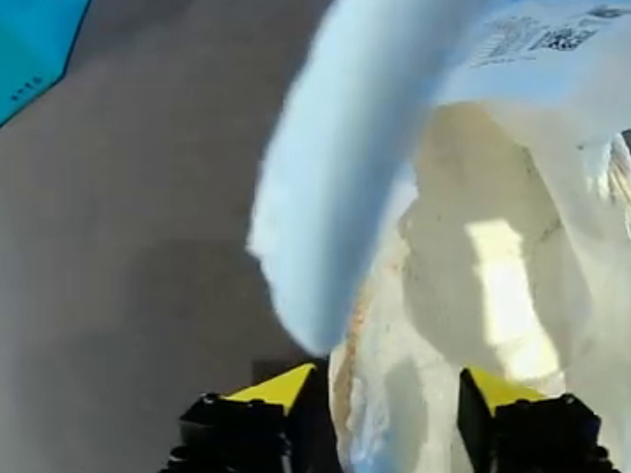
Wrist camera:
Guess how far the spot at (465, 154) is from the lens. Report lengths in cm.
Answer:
16.9 centimeters.
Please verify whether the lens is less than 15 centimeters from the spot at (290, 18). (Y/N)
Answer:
N.
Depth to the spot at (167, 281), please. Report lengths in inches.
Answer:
7.8 inches.
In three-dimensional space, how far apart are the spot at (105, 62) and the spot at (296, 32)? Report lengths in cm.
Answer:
17.4 centimeters.
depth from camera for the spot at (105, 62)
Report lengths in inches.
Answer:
10.1 inches.
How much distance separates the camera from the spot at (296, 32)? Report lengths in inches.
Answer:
8.4 inches.
